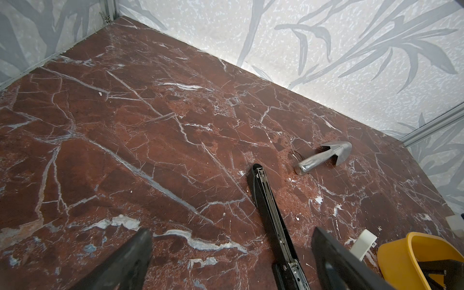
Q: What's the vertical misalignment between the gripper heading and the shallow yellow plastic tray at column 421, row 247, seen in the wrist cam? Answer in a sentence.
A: The shallow yellow plastic tray at column 421, row 247 is 20.9 cm down.
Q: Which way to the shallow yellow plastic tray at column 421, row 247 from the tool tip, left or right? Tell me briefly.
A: Easy: right.
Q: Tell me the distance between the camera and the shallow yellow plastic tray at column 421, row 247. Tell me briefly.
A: 30.4 cm.
